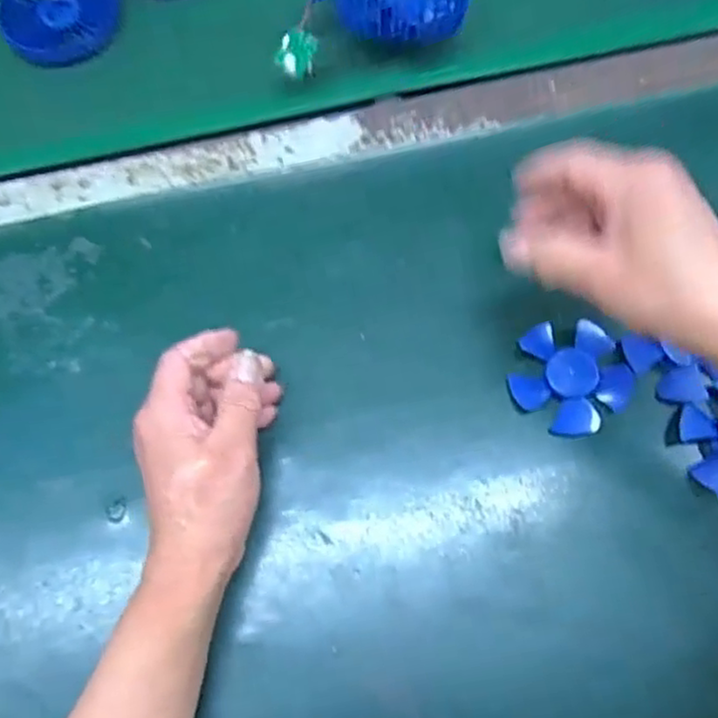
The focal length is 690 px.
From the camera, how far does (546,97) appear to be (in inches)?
19.72

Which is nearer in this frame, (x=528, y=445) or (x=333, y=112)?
(x=528, y=445)

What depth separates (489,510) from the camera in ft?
1.346

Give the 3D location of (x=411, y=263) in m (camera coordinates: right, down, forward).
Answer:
(0.034, -0.060, 0.458)

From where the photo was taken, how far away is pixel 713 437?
42.1cm

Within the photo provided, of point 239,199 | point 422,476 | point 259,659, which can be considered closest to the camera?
point 259,659

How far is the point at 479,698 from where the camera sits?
1.220 feet

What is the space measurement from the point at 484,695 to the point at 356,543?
0.360 ft

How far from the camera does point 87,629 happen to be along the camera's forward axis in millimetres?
378

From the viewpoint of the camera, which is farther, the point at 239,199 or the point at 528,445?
the point at 239,199

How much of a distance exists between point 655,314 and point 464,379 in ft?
0.447

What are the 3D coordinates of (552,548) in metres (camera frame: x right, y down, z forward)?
(0.114, 0.112, 0.402)

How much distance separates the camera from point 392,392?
0.435m

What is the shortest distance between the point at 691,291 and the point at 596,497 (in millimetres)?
151

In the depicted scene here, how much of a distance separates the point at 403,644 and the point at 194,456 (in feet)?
0.533

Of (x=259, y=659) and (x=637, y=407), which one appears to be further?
(x=637, y=407)

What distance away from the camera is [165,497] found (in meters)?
0.337

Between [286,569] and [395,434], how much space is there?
10.6 cm

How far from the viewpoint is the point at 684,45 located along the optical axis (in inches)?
19.84

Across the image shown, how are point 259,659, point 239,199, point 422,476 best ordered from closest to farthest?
1. point 259,659
2. point 422,476
3. point 239,199

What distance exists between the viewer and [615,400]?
430 mm

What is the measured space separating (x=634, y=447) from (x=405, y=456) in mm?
139

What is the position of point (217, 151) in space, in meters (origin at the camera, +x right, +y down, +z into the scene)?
(-0.097, -0.140, 0.485)
